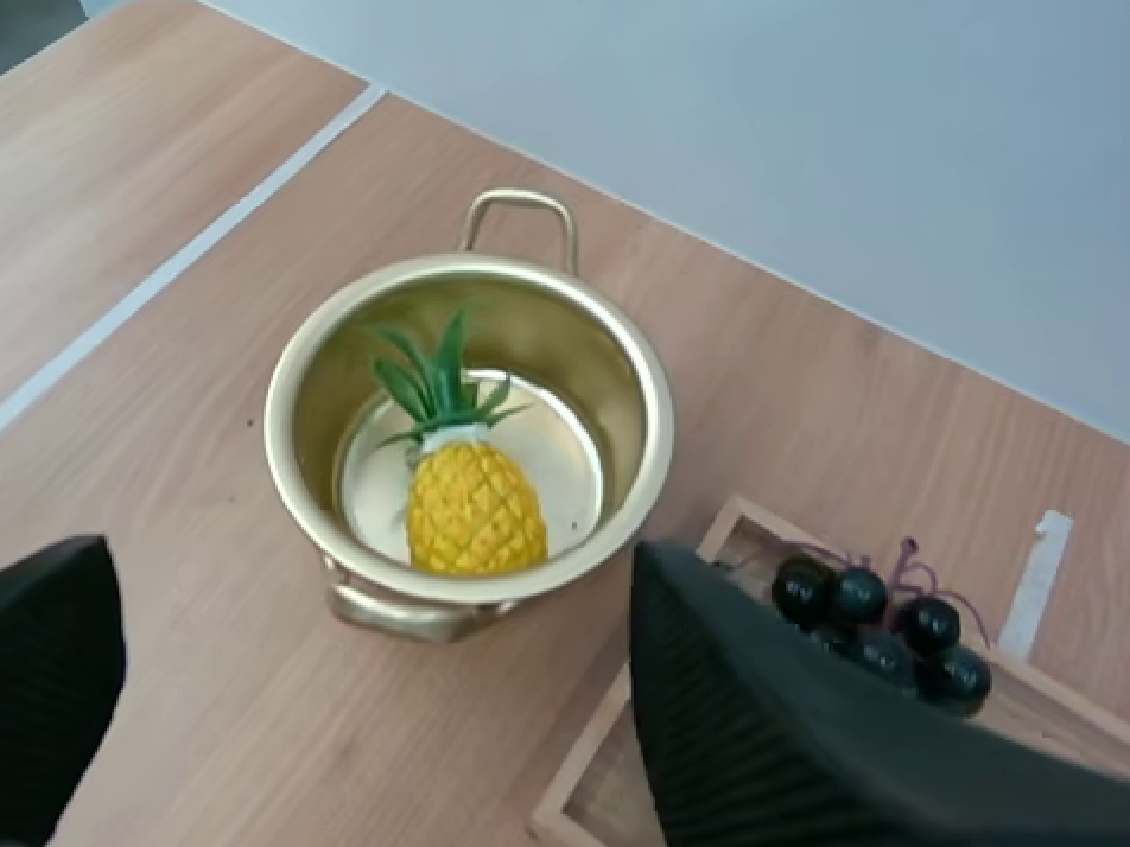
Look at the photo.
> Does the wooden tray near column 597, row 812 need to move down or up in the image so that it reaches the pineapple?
up
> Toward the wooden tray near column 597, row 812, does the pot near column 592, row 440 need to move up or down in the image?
down
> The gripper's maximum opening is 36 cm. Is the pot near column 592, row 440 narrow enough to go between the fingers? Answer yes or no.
yes
